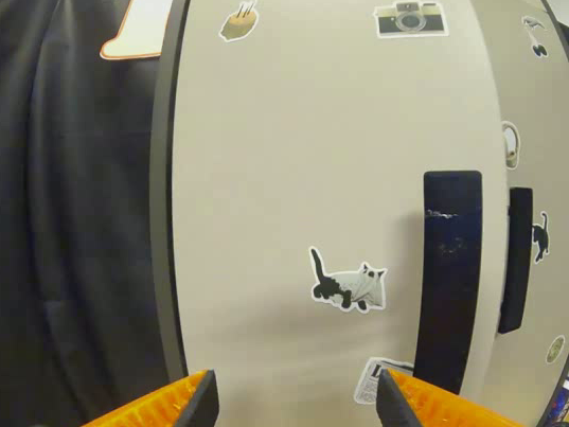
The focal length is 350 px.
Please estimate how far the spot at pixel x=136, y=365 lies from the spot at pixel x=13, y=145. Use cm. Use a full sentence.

The distance from the spot at pixel x=136, y=365 to the spot at pixel x=13, y=145 is 60.8 cm.

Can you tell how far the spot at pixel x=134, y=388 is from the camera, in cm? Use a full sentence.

The camera is separated from the spot at pixel x=134, y=388 by 66.0 cm.

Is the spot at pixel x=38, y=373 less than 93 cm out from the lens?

Yep

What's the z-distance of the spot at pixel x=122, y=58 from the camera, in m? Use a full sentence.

From the lens, the spot at pixel x=122, y=58 is about 0.602 m away.

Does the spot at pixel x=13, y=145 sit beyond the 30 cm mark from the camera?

Yep

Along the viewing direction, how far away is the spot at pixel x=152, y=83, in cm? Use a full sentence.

The depth of the spot at pixel x=152, y=83 is 62.0 cm.

